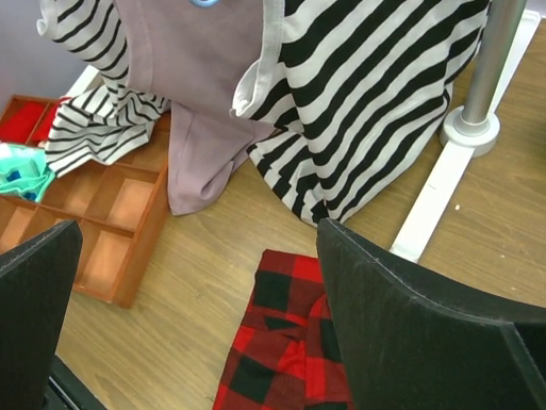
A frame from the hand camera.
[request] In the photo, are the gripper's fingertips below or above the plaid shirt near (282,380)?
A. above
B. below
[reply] A
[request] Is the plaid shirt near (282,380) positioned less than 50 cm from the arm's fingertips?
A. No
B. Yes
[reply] B
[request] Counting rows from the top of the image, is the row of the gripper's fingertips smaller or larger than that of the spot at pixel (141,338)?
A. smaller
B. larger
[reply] A
